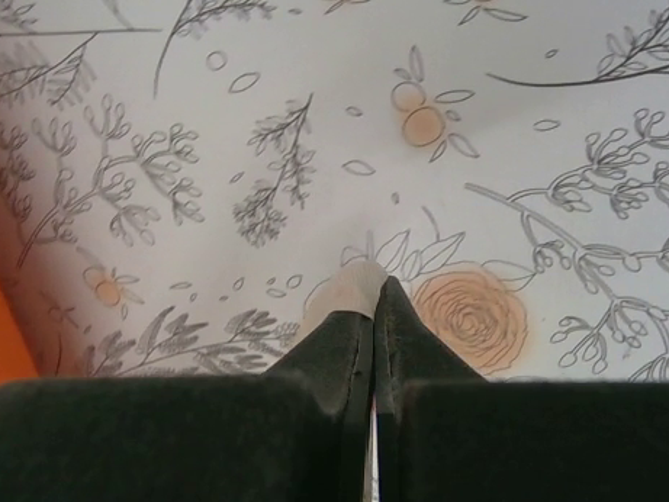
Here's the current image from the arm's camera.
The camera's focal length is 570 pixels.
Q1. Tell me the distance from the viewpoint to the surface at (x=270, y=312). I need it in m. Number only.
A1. 0.208

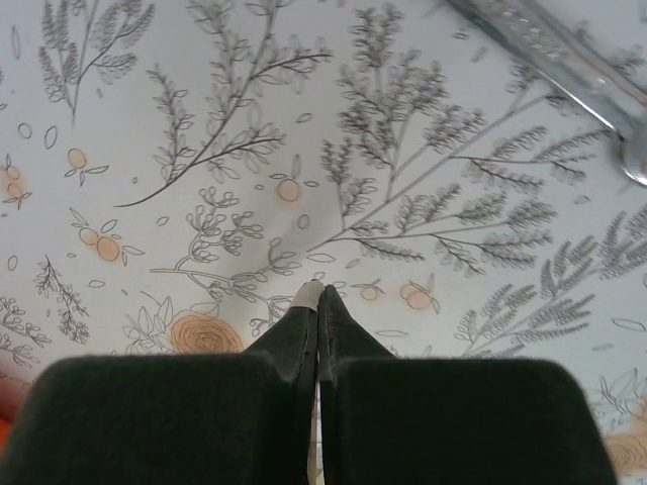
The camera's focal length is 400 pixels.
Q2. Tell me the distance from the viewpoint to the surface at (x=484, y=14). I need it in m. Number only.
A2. 0.114

